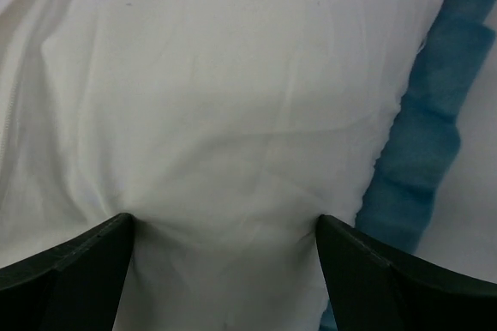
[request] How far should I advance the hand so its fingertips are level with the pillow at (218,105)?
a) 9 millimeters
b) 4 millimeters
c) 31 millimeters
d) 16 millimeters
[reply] c)
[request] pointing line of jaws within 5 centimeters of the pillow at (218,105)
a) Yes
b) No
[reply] a)
